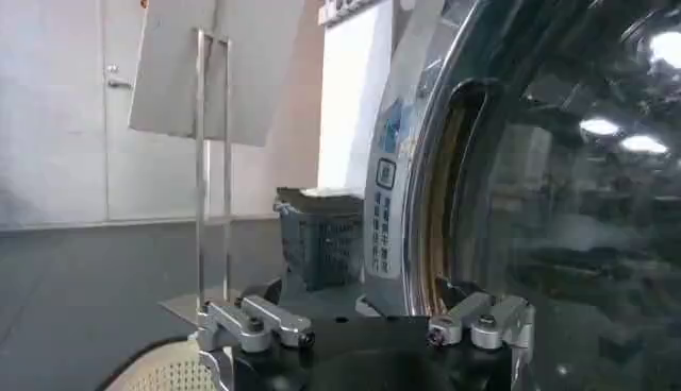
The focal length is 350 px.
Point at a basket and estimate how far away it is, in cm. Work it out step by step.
Pixel: (320, 220)
Opposite edges: (318, 197), (318, 289)
Apparent span = 289 − 197 = 92 px
Physical span ≈ 42.5 cm
Depth = focal length × physical span ÷ apparent span = 350 × 42.5 ÷ 92 = 161.7 cm
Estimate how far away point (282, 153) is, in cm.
321.5
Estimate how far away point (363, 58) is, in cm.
167.6
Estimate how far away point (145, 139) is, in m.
2.790
